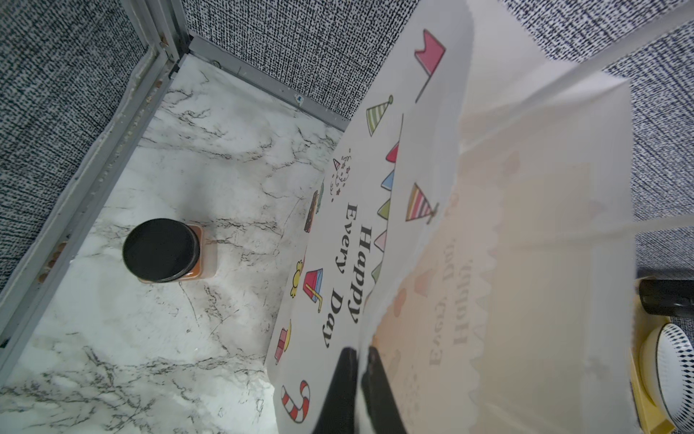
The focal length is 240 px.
Question: Do you think the spot at x=244, y=341 or the spot at x=225, y=34 is closer to the camera?
Options: the spot at x=225, y=34 | the spot at x=244, y=341
Answer: the spot at x=244, y=341

Question: If I'm looking through this camera, how far away is the spot at x=235, y=143?
Options: 30.2 centimeters | 14.2 centimeters | 64.1 centimeters | 136.0 centimeters
Answer: 30.2 centimeters

Question: Okay, the spot at x=98, y=78 versus the spot at x=377, y=358: which one's closer to the camera?
Options: the spot at x=377, y=358 | the spot at x=98, y=78
Answer: the spot at x=377, y=358

Question: From the viewpoint of this shot, is the spot at x=309, y=87 under 20 centimeters away?
Options: No | Yes
Answer: No

Question: distance from camera to the spot at x=192, y=56?
Options: 14.4 centimeters | 6.8 centimeters | 30.2 centimeters
Answer: 30.2 centimeters

